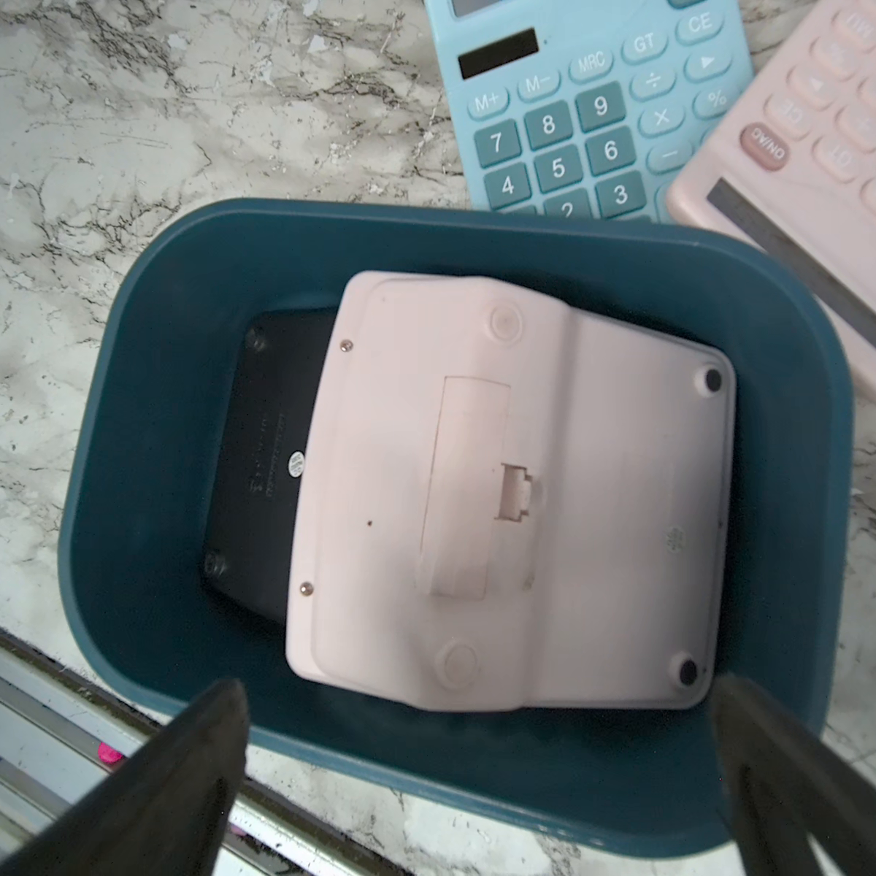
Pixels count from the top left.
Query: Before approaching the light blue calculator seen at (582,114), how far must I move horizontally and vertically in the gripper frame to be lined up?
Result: right 45mm, up 108mm
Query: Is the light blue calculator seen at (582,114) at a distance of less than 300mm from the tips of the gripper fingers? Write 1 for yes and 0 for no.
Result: 1
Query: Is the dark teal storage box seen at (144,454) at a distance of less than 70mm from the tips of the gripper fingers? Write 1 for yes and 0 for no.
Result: 0
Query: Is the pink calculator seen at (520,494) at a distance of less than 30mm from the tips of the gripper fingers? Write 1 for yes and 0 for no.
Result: 0
